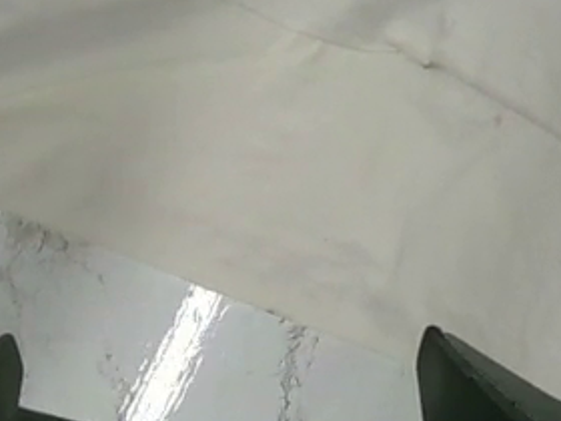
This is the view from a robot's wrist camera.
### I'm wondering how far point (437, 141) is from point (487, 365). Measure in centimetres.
approximately 32.1 cm

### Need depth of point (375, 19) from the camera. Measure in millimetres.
approximately 383 mm

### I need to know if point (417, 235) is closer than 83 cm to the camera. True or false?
true

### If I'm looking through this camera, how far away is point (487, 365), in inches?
approximately 4.6 in

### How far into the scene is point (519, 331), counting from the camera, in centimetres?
approximately 52.3 cm

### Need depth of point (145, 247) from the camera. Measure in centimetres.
approximately 34.3 cm

